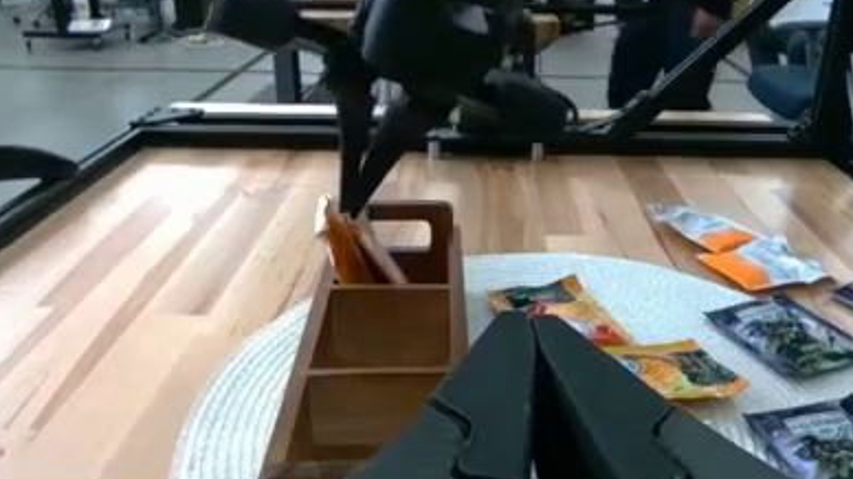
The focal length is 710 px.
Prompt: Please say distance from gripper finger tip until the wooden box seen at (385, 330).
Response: 279 mm

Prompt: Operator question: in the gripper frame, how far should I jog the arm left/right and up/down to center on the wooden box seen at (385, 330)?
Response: left 59 mm, down 125 mm

